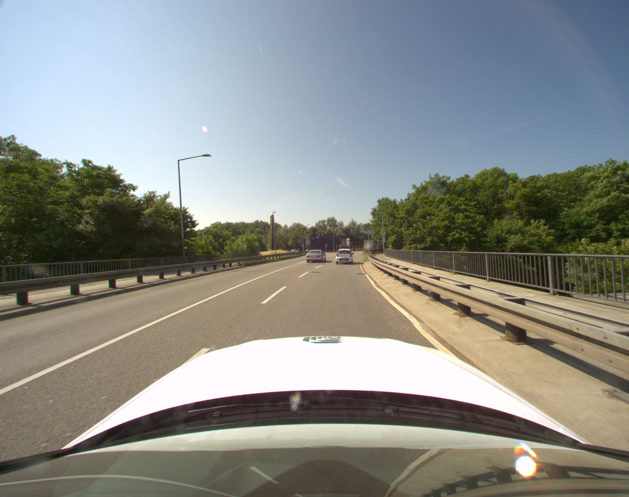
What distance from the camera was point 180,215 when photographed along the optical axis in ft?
67.6

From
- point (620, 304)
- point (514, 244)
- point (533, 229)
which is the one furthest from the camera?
point (533, 229)

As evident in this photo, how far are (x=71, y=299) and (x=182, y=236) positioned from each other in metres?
14.7

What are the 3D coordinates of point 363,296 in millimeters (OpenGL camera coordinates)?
(1429, -1542, -7509)

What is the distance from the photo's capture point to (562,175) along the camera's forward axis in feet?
147

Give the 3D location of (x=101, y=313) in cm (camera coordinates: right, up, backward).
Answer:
(-535, -162, -579)

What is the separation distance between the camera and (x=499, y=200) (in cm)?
4904

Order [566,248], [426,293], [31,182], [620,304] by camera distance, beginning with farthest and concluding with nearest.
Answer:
[566,248] → [31,182] → [426,293] → [620,304]

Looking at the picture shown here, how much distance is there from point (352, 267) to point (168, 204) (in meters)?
15.4

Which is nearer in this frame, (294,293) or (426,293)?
(426,293)

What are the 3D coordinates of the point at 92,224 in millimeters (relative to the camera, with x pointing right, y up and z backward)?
(-14668, 1464, -15221)

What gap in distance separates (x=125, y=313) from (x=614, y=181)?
6177cm

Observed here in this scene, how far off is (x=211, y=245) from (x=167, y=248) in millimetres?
12716

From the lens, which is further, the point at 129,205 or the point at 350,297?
the point at 129,205

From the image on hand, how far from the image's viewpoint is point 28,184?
14.4m

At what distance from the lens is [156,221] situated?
57.1ft

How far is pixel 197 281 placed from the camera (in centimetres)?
1136

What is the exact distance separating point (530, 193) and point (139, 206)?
57.3m

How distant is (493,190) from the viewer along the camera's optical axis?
4537 centimetres

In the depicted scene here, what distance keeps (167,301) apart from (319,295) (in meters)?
4.57

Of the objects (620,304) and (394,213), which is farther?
(394,213)

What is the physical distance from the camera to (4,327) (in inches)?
188

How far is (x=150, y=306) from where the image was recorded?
6.46m
